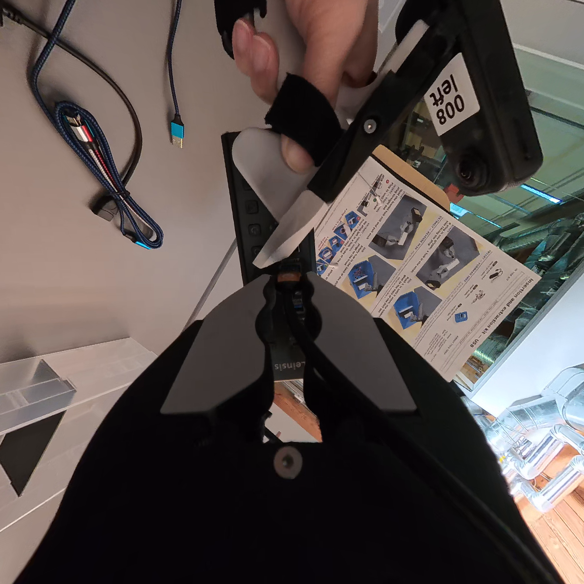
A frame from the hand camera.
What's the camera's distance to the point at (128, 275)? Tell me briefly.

About 0.370 meters.

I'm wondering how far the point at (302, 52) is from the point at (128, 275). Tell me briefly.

Approximately 0.364 meters.

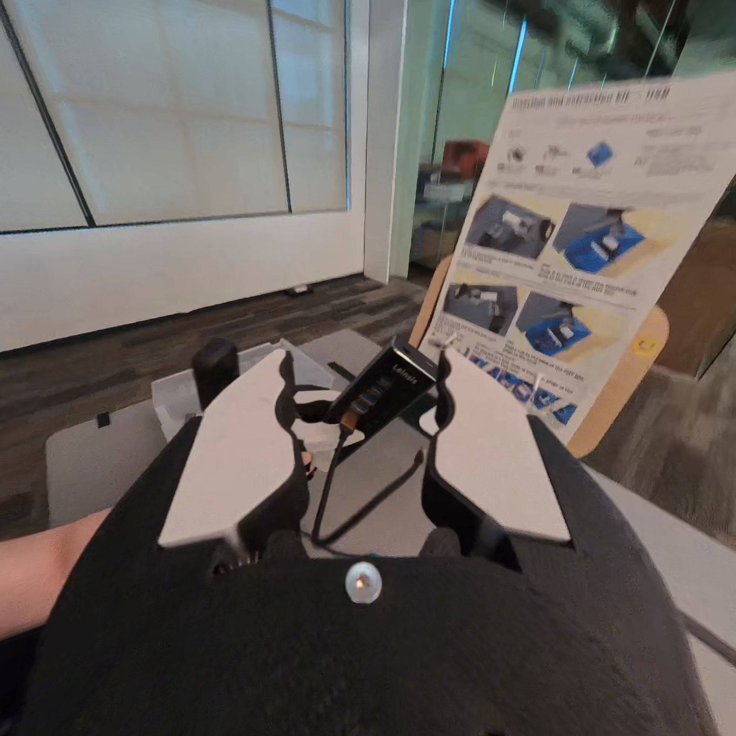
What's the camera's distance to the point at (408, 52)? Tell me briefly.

About 2.830 meters.

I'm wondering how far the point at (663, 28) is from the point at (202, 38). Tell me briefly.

Approximately 5.652 meters.

